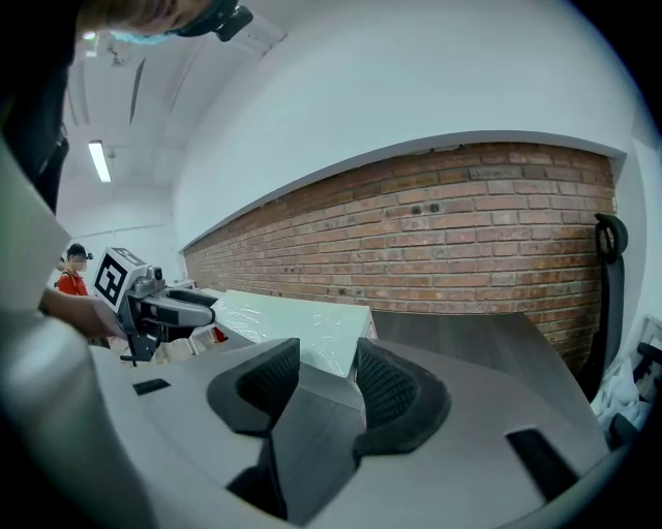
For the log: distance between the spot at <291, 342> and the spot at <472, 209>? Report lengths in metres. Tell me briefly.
Around 0.713 m.

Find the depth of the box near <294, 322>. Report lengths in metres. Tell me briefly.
The depth is 0.120 m.

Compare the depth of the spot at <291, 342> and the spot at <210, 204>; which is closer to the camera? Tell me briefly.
That's the spot at <291, 342>.

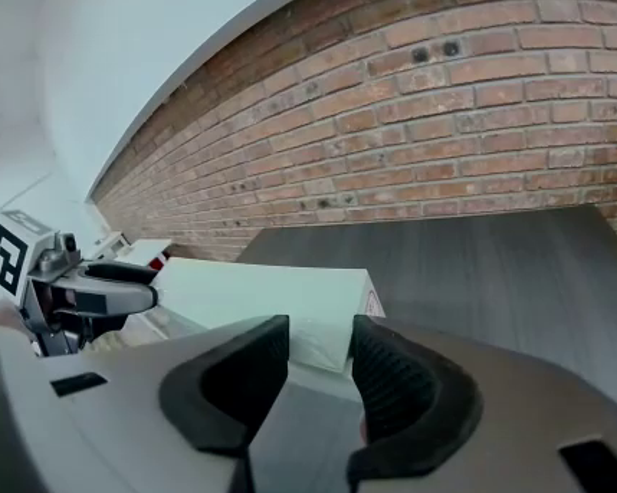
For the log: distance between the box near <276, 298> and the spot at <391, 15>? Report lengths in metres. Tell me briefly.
Around 0.584 m.

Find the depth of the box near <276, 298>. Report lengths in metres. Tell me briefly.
The depth is 0.128 m.

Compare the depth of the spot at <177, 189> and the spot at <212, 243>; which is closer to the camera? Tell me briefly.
That's the spot at <177, 189>.

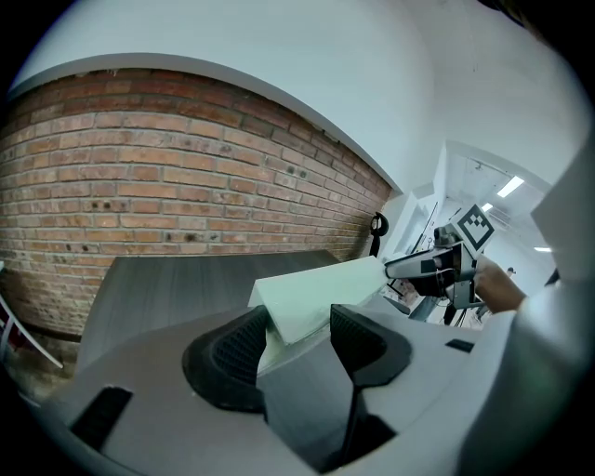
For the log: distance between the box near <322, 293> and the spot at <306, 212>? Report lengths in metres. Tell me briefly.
Around 0.690 m.

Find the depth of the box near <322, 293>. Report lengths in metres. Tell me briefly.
The depth is 0.113 m.

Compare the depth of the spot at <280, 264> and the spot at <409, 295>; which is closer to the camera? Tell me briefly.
That's the spot at <280, 264>.

